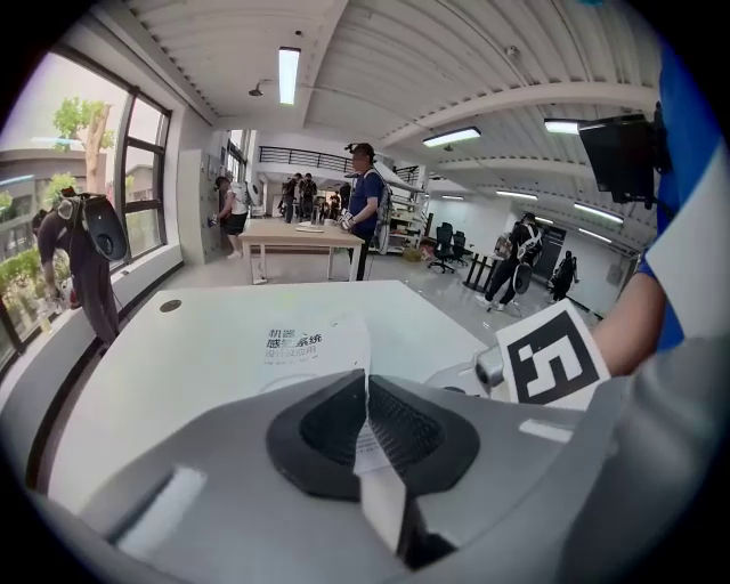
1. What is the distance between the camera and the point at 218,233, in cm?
Around 268.4 centimeters
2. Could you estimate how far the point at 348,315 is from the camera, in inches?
Around 15.6 inches
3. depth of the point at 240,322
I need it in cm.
Around 30.4 centimeters
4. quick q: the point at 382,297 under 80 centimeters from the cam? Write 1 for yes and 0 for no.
1
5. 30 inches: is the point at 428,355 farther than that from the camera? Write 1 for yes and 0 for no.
0
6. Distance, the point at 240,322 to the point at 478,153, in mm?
Around 4810 millimeters
